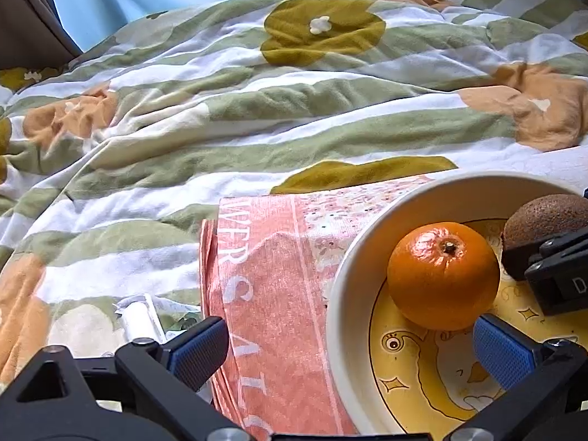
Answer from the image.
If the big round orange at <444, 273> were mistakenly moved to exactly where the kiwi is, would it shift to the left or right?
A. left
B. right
B
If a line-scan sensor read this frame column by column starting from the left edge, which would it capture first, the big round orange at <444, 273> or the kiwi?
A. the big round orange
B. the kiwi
A
